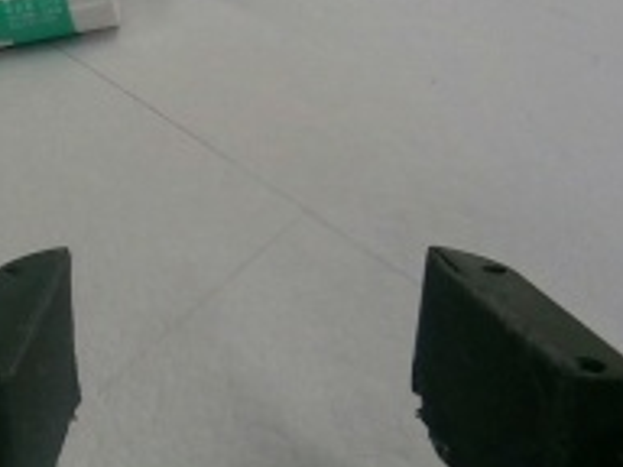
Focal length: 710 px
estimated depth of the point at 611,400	7cm.
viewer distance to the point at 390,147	20cm.
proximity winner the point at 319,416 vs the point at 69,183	The point at 319,416.
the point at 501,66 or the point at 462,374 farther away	The point at 501,66.
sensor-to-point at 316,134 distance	20cm.
